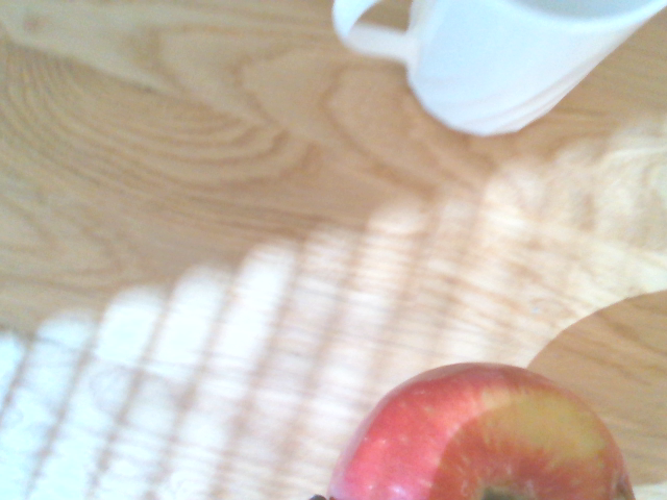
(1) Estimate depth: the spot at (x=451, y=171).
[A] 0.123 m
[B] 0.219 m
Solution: [B]
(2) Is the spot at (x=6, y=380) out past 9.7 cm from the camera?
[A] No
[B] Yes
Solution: [B]
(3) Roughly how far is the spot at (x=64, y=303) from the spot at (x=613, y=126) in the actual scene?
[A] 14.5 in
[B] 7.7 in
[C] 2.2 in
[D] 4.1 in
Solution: [B]
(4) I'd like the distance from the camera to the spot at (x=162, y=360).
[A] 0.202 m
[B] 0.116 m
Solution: [A]
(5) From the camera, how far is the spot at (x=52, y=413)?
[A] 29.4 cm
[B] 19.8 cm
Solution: [B]
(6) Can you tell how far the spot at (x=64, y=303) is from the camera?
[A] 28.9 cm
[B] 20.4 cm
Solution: [B]
